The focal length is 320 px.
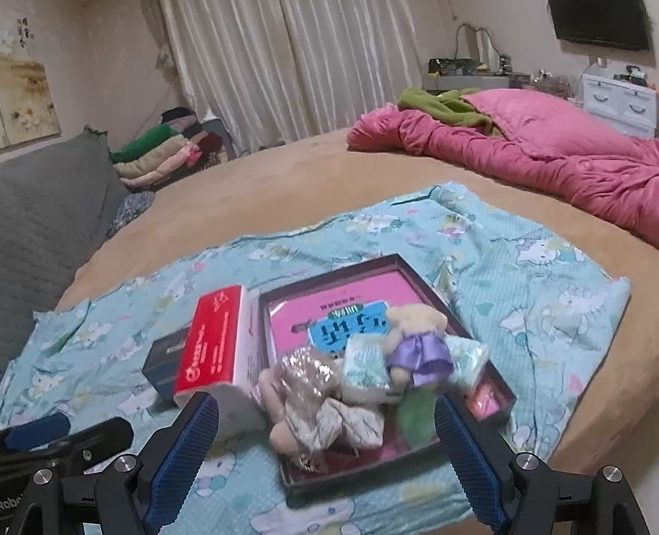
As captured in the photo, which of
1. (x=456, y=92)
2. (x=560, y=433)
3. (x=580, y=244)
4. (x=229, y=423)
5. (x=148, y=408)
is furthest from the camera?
(x=456, y=92)

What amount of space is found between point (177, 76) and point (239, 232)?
2.461 metres

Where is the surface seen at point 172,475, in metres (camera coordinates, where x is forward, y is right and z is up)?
(0.071, -0.046, -0.058)

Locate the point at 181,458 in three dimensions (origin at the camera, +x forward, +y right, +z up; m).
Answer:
(0.078, -0.045, -0.056)

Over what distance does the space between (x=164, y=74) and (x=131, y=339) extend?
2.738 meters

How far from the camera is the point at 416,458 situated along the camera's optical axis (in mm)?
241

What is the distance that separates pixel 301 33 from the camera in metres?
2.361

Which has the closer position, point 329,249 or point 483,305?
point 483,305

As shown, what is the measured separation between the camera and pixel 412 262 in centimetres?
53.0

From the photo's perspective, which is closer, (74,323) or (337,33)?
(74,323)

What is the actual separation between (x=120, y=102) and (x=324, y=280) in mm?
2887

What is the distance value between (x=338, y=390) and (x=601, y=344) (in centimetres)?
31.8

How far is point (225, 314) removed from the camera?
37.3cm

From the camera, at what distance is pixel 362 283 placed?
1.630 ft

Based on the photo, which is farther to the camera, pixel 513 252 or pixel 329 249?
pixel 329 249

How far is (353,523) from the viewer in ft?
0.707

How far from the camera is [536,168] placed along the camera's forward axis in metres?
0.644

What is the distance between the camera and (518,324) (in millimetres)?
350

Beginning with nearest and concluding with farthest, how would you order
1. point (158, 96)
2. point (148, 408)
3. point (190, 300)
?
point (148, 408), point (190, 300), point (158, 96)

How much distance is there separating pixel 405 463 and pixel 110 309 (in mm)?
722

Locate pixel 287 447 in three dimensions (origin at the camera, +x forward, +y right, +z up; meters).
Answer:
(0.244, -0.036, -0.152)

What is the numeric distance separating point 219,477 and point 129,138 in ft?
9.616

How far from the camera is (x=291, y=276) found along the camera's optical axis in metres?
0.579
